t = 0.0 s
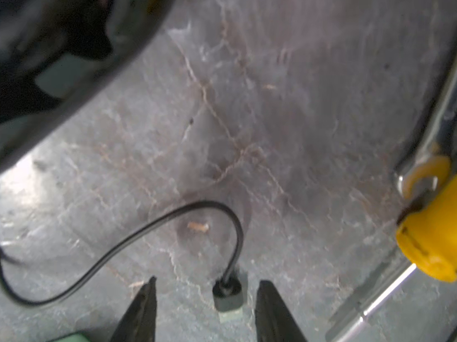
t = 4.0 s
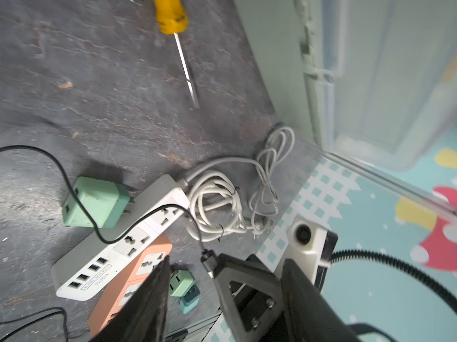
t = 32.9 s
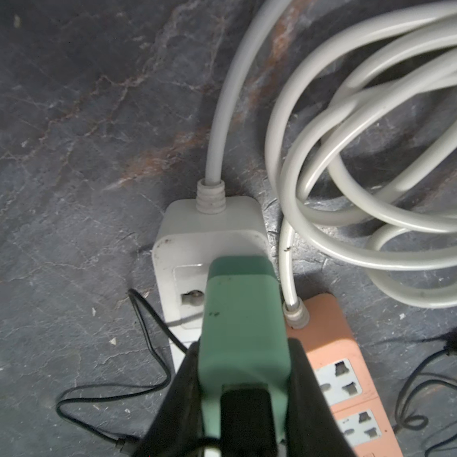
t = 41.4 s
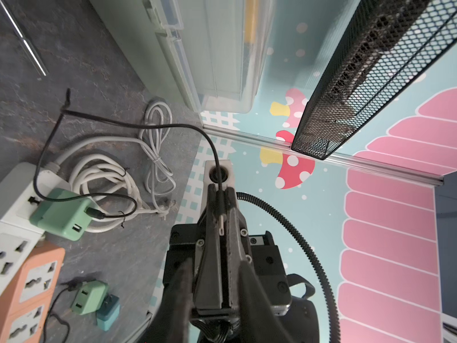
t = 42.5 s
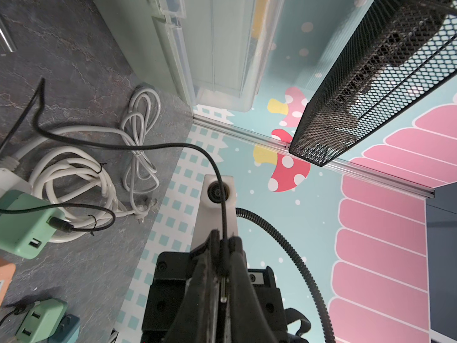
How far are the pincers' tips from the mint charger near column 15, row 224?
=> approximately 18.3 cm
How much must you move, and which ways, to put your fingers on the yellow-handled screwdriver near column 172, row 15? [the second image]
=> left: 4.3 cm, up: 12.1 cm, forward: 12.9 cm
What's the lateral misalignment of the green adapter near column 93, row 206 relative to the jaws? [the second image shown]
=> left: 12.6 cm
